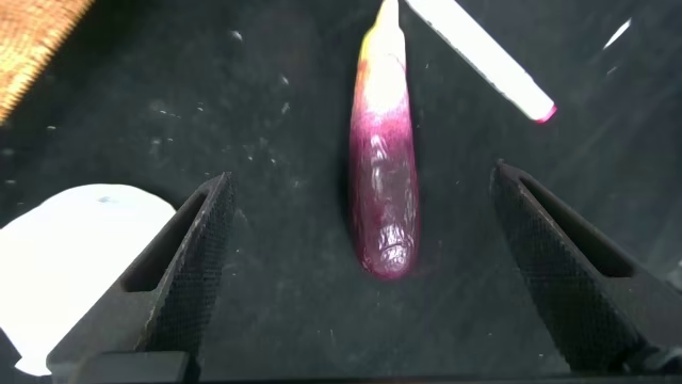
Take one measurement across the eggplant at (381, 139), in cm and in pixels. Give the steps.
Actual size: about 3.6 cm
Endpoints: (349, 141), (412, 138)
Size in the image = sqrt((412 - 349)^2 + (141 - 138)^2) = 63 px
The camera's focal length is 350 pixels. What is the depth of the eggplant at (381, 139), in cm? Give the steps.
Distance from the camera = focal length * actual size / size in the image = 350 * 3.6 / 63 = 20.0 cm
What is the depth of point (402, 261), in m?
0.205
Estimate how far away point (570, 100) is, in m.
0.244
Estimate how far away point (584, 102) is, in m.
0.247
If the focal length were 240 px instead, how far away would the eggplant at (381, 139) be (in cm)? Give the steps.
Distance from the camera = focal length * actual size / size in the image = 240 * 3.6 / 63 = 13.7 cm
